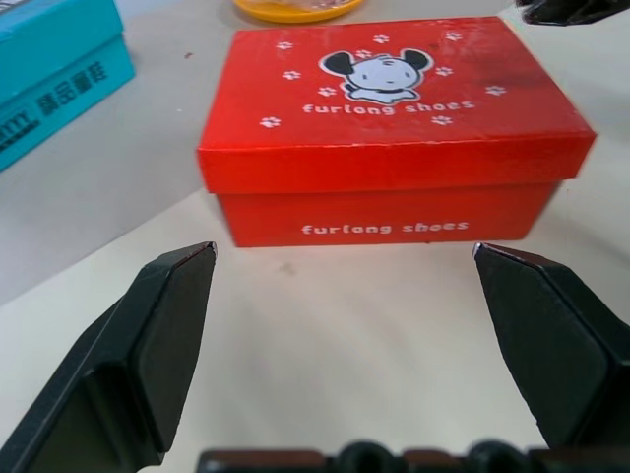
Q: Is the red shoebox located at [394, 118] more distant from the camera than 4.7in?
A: yep
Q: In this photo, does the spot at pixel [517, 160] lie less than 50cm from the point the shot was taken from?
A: yep
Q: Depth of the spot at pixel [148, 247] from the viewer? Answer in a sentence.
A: From the lens, the spot at pixel [148, 247] is about 26.6cm away.
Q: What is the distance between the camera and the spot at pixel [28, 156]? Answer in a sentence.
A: From the lens, the spot at pixel [28, 156] is about 34.7cm away.
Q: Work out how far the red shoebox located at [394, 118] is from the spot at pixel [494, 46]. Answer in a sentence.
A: Going straight from the red shoebox located at [394, 118] to the spot at pixel [494, 46] covers 10.6cm.
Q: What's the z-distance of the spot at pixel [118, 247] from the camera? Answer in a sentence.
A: The camera sees the spot at pixel [118, 247] at a depth of 26.8cm.
